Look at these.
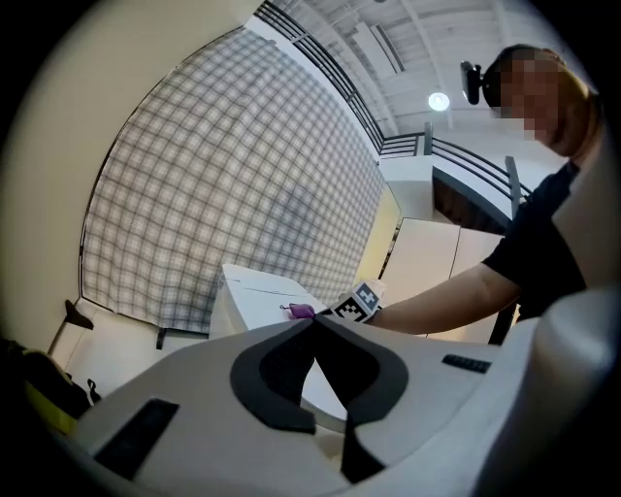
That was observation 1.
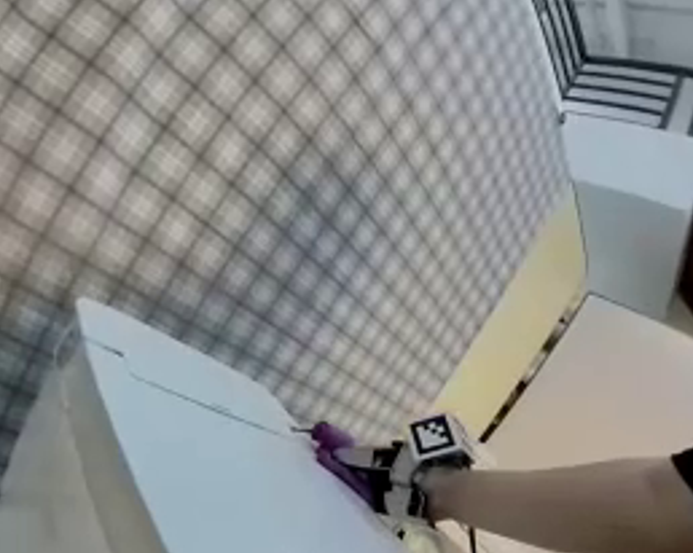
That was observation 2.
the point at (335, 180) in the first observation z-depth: 3ft.
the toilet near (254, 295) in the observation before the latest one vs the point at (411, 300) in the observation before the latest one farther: The toilet near (254, 295) in the observation before the latest one.
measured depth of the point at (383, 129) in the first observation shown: 11ft.
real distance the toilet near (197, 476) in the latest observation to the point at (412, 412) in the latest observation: 4ft.
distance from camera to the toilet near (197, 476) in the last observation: 1ft.
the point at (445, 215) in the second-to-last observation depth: 9ft.
